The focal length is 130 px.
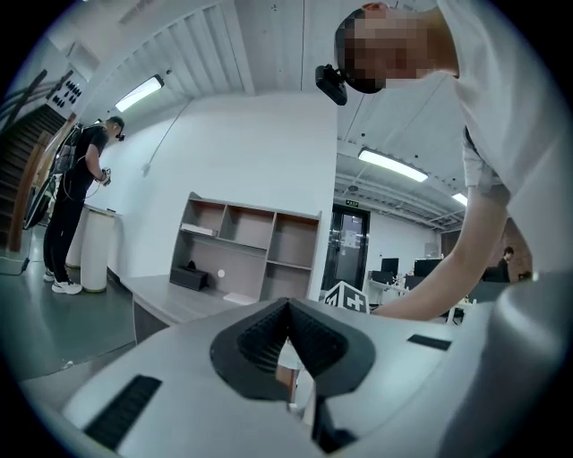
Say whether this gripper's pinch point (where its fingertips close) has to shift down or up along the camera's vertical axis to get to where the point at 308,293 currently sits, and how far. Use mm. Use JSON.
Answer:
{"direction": "down", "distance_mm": 301}

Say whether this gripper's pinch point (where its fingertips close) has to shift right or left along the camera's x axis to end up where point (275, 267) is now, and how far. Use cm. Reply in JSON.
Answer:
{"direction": "left", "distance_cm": 7.4}

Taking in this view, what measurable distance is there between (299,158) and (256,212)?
1.841 feet

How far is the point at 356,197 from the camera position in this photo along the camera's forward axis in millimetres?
3423

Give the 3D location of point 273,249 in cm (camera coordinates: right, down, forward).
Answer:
(-7.9, 12.5, 84.1)

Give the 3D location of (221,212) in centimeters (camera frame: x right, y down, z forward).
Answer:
(-45.5, -12.0, 89.6)

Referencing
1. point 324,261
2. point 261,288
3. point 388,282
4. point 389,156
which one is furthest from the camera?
point 388,282

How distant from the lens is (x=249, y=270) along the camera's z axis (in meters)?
0.819

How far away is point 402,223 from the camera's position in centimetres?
339.4

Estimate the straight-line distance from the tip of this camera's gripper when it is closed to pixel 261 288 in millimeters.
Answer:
644

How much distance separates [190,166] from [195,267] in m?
0.903

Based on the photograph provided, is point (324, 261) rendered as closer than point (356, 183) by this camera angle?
Yes

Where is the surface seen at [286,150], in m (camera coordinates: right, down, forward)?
(0.001, -0.645, 1.007)

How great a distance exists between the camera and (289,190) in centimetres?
93.7

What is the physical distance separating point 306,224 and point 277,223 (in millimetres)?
192

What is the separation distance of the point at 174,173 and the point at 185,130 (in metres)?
0.647

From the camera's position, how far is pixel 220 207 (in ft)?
2.814

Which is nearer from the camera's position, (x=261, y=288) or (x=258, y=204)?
(x=261, y=288)

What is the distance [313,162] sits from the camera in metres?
0.979

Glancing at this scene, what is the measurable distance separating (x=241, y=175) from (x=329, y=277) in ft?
11.035

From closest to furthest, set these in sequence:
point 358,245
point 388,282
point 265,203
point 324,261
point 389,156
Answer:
1. point 324,261
2. point 265,203
3. point 389,156
4. point 388,282
5. point 358,245

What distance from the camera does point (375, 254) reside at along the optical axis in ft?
10.735

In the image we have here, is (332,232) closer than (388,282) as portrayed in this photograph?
No

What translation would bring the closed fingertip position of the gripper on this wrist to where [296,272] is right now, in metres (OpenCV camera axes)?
(0.059, 0.214, 0.701)

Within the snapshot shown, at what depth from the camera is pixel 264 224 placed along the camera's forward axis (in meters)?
0.874

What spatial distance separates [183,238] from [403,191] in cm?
389.9

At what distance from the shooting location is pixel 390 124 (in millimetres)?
1281
